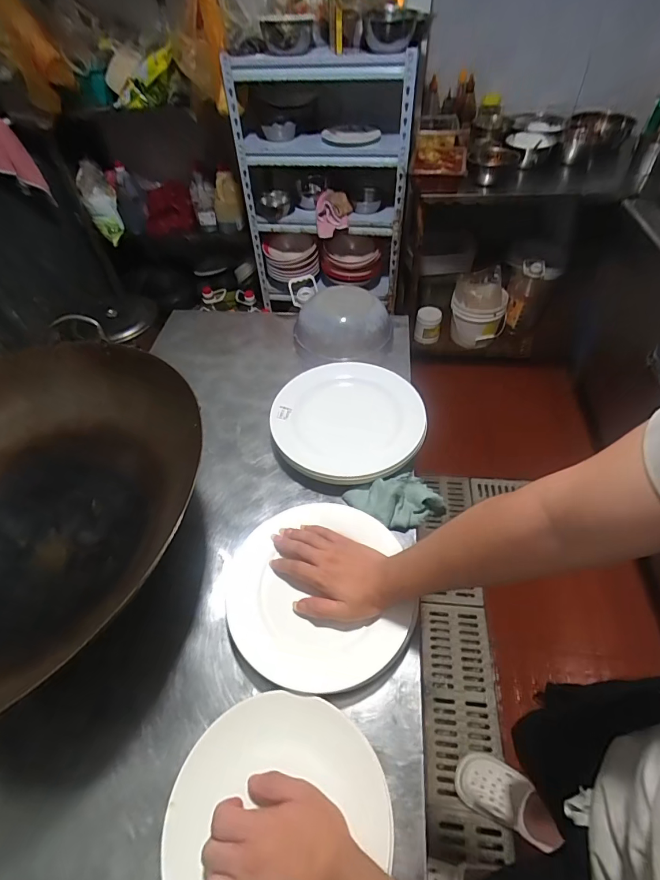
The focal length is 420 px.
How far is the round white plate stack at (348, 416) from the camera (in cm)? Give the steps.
Edges: (269, 424), (427, 424)
Real size: about 29.4 cm
Size in pixels = 427 - 269 = 158 px
Distance from the camera = focal length * real size / size in pixels = 420 * 29.4 / 158 = 78.2 cm
